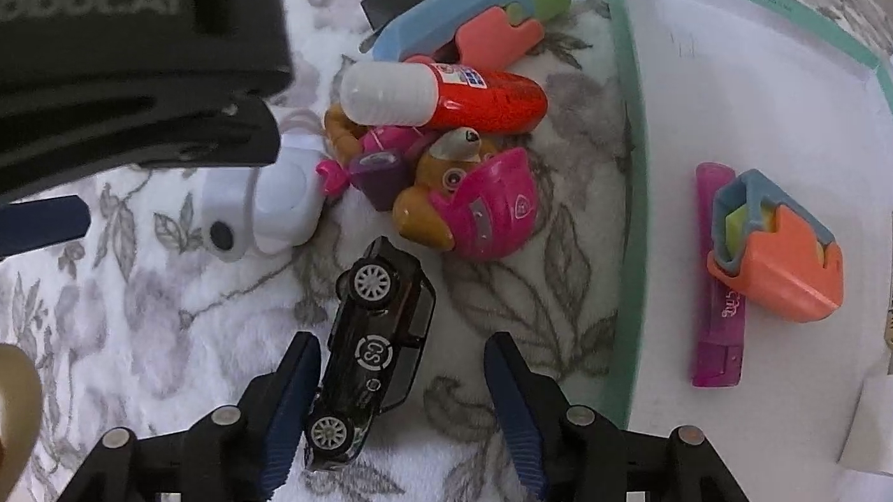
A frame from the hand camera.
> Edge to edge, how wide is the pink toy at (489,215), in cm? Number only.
3
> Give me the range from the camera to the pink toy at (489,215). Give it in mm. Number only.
102
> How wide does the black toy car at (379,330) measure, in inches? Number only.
1
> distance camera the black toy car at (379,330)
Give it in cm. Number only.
10
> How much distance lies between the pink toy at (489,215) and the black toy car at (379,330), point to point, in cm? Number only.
4
